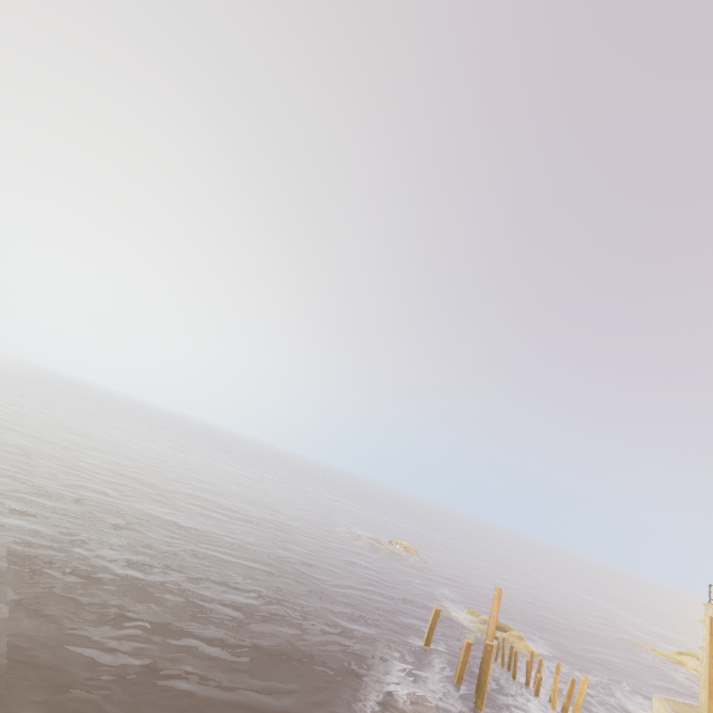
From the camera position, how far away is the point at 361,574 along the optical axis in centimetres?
3666

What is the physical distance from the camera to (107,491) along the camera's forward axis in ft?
113

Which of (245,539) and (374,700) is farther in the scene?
(245,539)

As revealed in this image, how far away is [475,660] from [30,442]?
5255cm

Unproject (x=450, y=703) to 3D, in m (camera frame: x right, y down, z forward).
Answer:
(4.92, 18.13, 18.62)

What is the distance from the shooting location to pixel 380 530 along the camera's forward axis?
72562mm

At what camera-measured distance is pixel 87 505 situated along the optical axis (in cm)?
2898

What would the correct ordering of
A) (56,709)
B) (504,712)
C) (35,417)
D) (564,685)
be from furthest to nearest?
(35,417)
(564,685)
(504,712)
(56,709)

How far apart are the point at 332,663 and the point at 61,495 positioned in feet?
84.4

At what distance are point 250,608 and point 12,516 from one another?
635 inches

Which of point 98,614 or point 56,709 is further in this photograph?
point 98,614

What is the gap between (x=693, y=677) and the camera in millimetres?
39312

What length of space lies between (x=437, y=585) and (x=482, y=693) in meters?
28.4

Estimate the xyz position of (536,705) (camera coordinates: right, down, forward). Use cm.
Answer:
(1028, 1996, 2038)

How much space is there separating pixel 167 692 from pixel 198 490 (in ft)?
133

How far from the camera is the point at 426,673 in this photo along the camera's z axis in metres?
20.9

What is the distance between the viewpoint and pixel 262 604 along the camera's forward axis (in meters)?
22.4

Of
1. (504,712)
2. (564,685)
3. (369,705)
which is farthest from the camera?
(564,685)

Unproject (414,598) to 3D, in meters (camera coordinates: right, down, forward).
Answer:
(5.69, 23.58, 34.69)

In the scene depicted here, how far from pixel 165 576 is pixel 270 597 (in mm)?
6770

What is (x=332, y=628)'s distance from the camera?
22359 millimetres

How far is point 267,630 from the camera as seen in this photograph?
19562 mm

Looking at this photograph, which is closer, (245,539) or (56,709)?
(56,709)
